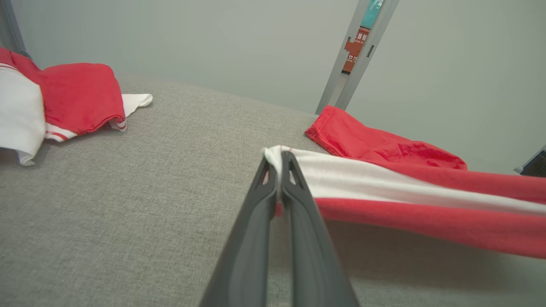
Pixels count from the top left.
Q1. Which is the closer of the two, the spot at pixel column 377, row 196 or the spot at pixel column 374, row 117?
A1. spot at pixel column 377, row 196

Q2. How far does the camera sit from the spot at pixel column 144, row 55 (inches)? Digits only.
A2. 24.2

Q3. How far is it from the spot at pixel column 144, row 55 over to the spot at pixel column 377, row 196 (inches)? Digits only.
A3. 29.0

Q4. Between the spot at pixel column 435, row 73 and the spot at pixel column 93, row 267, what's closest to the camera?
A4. spot at pixel column 93, row 267

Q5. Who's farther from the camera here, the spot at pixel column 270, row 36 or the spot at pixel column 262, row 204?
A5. spot at pixel column 270, row 36

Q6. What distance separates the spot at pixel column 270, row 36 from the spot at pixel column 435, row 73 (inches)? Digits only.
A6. 20.8

